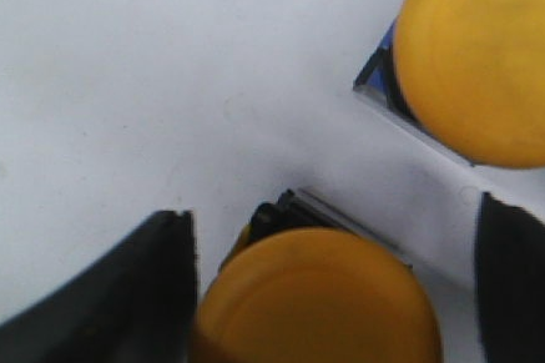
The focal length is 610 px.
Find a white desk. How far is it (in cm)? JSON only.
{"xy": [135, 48], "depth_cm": 17.0}
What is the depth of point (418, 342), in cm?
9.1
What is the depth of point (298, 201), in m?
0.167
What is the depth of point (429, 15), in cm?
9.5
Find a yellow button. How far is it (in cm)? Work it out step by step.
Location: (314, 336)
Opposite edges: (195, 330), (438, 330)
Size in the image = 438 - 195 = 243 px
Real size ≈ 3.7 cm
Depth = focal length · real size / size in the image = 610 · 3.7 / 243 = 9.3 cm
